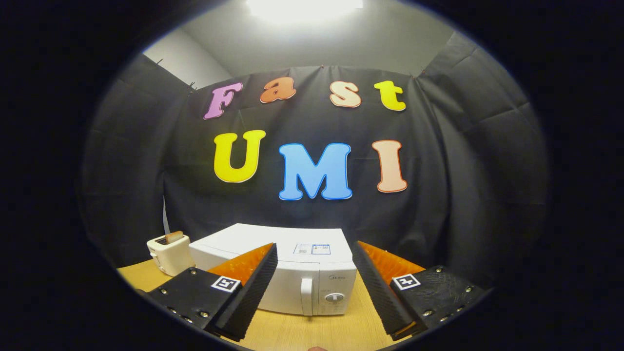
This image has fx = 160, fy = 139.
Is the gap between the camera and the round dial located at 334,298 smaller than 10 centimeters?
no
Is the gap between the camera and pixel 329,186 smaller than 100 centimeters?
yes
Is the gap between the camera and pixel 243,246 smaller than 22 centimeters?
no
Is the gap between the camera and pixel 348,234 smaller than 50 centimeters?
no
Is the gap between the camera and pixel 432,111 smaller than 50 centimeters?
no
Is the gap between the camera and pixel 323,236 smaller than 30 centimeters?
no
